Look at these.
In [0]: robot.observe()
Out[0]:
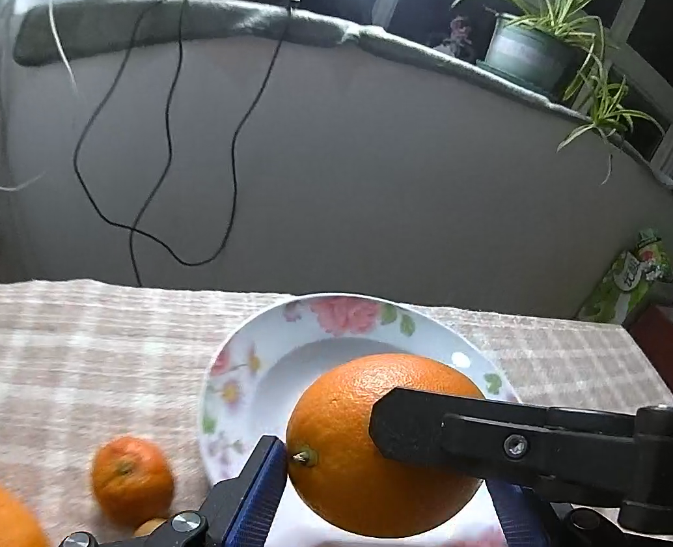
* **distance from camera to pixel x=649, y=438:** 4.3 centimeters
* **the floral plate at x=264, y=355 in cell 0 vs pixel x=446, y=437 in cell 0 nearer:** Pixel x=446, y=437 in cell 0
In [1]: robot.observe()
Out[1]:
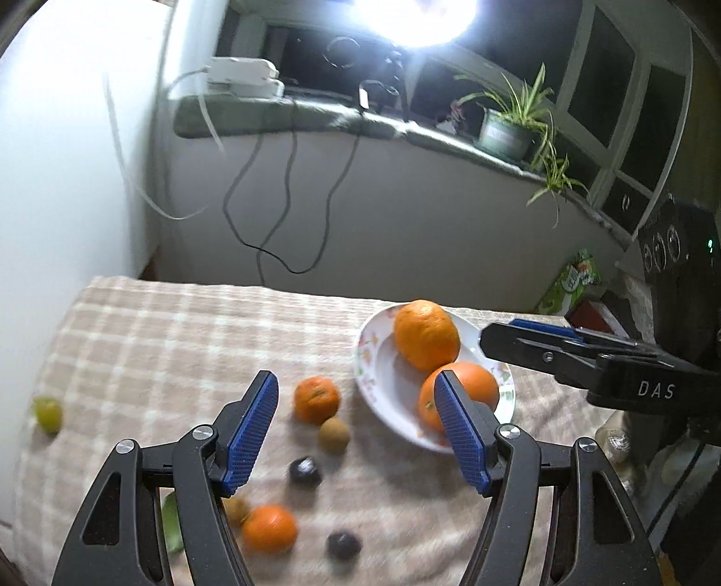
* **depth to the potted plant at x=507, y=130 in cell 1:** 54.9 centimeters
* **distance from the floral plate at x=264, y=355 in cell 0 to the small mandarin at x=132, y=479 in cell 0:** 9.7 centimeters
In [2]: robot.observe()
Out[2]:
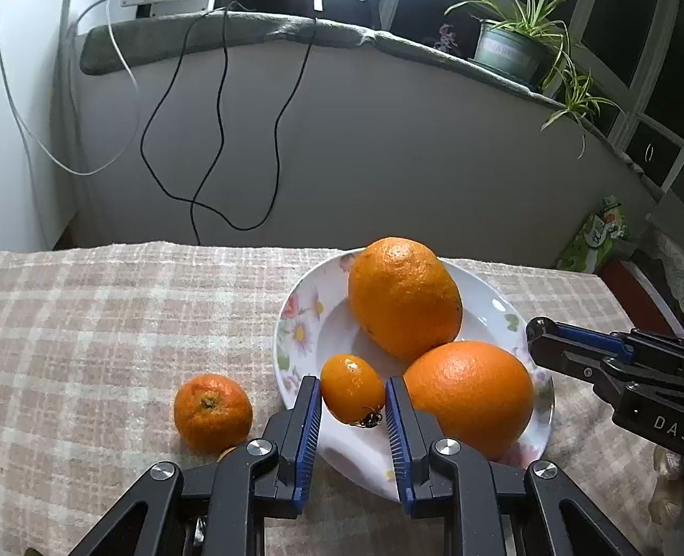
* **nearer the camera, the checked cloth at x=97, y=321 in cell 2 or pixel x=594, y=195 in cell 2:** The checked cloth at x=97, y=321 in cell 2
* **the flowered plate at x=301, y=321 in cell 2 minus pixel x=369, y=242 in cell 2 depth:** -46.4 centimeters
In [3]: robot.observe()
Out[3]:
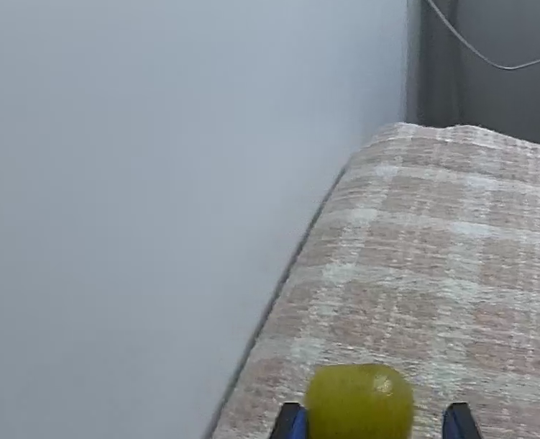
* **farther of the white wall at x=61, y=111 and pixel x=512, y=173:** Pixel x=512, y=173
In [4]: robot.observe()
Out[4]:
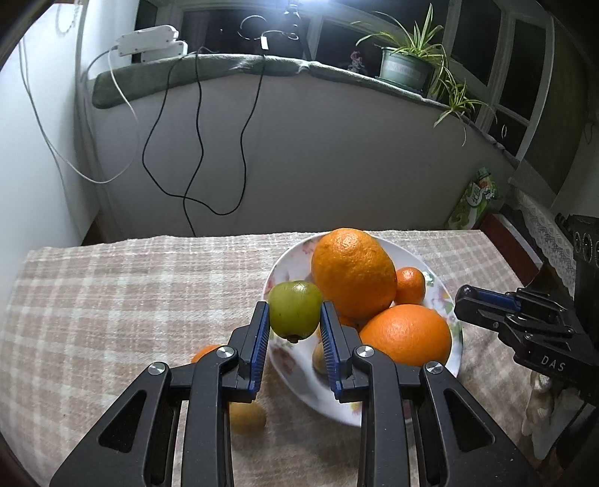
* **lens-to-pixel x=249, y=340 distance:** 8.7 centimeters
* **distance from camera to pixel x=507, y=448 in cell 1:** 6.5 centimeters
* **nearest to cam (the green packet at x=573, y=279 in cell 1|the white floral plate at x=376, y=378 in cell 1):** The white floral plate
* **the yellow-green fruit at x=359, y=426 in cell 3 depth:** 10.4 centimeters
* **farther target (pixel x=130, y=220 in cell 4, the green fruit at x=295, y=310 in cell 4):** Pixel x=130, y=220 in cell 4
